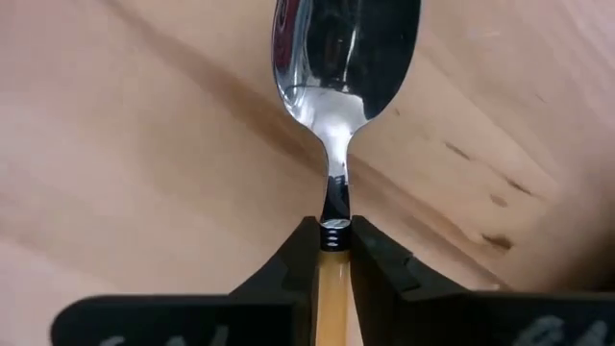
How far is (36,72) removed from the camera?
9.4 centimetres

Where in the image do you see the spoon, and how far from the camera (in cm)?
[345, 58], 9.0 cm

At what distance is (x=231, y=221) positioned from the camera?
114 mm

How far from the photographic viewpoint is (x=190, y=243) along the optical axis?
0.378 feet

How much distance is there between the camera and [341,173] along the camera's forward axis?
0.10 metres

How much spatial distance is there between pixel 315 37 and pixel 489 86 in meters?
0.07

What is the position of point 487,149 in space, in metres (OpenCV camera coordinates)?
(0.068, -0.010, 0.116)

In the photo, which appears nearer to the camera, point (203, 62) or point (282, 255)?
point (282, 255)

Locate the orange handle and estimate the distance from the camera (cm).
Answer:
(333, 264), 9.7 cm

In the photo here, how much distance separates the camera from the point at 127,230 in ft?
0.36

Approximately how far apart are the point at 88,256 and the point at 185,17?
9.0 centimetres

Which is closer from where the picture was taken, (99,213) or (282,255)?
(282,255)

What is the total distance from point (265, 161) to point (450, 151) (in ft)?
0.22

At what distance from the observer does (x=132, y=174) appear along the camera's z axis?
10.6 centimetres

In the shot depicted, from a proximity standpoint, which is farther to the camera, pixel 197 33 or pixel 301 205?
pixel 301 205

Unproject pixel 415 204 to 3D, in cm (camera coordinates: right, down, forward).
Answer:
(4.2, 1.1, 12.0)

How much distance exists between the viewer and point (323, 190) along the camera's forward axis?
4.49 inches

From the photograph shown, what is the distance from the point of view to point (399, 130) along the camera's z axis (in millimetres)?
110
